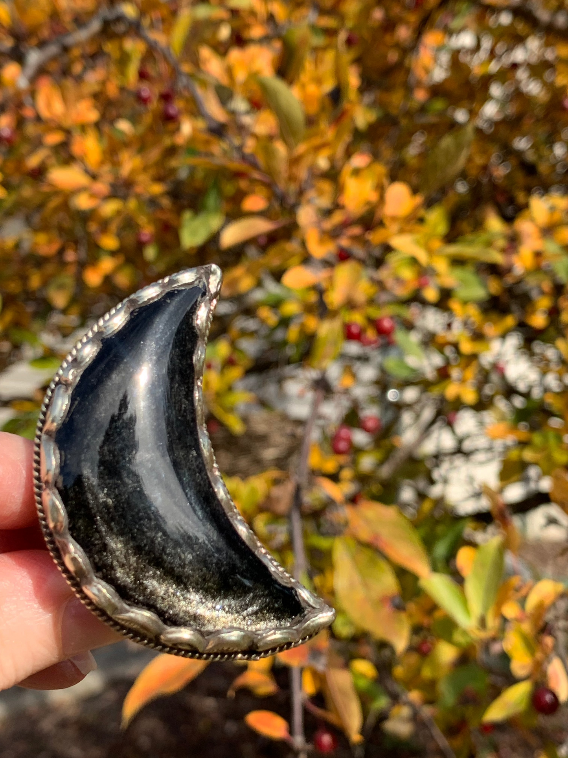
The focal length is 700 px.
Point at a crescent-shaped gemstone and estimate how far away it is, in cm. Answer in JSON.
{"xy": [157, 487], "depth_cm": 11.0}
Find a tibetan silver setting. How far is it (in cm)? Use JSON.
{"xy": [77, 556], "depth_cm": 10.5}
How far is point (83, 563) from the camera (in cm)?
10.5
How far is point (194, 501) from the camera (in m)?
0.113
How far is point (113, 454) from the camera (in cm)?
10.9
